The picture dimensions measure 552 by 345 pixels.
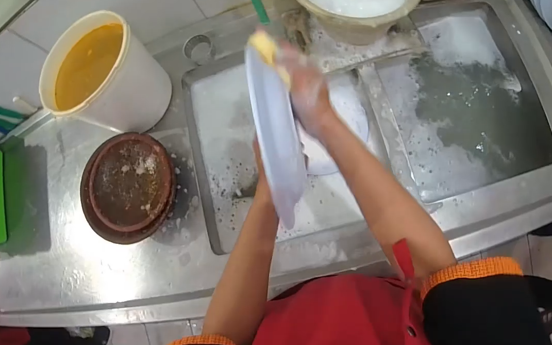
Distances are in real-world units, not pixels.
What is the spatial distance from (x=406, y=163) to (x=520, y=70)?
0.47 metres

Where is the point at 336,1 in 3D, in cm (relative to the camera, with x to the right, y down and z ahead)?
(12.0, -33.6, 55.1)

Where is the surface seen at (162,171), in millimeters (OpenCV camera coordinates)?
(-230, -5, 618)

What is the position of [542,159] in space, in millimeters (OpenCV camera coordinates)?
(675, -50, 591)

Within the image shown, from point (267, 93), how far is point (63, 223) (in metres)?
0.78

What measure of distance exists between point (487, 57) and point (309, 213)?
64.8 cm

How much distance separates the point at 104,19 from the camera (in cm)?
52.8

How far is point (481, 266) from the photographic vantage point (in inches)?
11.79

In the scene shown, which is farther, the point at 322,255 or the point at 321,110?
the point at 322,255

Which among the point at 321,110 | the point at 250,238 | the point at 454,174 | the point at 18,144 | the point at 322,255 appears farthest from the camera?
the point at 18,144

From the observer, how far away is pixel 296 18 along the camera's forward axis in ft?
2.29

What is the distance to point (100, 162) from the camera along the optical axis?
639 mm

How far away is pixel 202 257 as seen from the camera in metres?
0.65

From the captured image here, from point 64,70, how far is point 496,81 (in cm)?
104.6

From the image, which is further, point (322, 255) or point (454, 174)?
point (454, 174)

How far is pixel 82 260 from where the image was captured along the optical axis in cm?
72.2

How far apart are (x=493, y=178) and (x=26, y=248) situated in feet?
4.48

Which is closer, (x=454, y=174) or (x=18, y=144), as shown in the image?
(x=454, y=174)

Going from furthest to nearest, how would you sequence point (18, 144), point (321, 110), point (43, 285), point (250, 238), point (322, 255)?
point (18, 144), point (43, 285), point (322, 255), point (250, 238), point (321, 110)

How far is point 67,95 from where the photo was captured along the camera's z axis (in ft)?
1.81

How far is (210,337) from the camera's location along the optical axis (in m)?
0.37

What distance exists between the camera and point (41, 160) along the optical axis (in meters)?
0.81

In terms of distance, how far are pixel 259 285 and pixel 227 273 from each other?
1.99 inches
